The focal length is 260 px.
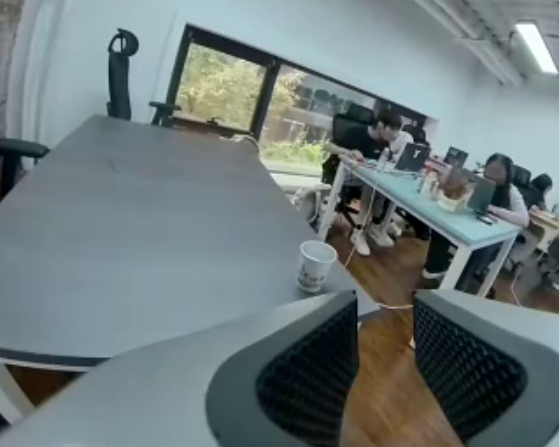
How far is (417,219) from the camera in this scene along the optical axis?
2.650 metres

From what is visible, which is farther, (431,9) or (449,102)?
(449,102)

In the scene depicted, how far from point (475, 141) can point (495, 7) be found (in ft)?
7.706

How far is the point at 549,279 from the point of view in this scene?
214.9 centimetres

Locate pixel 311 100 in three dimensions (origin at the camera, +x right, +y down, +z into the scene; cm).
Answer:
(28.7, -134.8, 275.5)

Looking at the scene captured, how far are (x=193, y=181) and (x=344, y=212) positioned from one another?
5.877 ft

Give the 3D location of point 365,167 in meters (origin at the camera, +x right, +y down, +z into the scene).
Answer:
(0.571, -0.376, 1.721)

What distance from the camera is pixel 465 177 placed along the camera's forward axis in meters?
1.165

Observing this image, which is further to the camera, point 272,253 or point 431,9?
point 431,9

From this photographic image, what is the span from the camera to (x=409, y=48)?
2596mm

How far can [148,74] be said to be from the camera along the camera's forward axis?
2.041 m

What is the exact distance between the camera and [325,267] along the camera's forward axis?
1.748 feet

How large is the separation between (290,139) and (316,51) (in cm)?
101.2

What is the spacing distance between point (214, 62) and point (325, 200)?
164.4cm

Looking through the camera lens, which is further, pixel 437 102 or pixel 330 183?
pixel 437 102

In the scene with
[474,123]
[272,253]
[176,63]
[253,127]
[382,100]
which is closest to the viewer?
[272,253]

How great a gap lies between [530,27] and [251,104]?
2.848 metres

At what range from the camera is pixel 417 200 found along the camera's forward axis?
1.320 m

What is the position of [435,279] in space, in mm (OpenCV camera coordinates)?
(1245, 531, 1976)

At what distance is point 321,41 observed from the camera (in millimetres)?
2278

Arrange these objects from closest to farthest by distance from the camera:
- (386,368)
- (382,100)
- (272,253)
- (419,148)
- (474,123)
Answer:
(272,253)
(386,368)
(419,148)
(382,100)
(474,123)

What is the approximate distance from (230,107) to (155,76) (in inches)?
30.46

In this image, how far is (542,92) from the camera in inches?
93.76
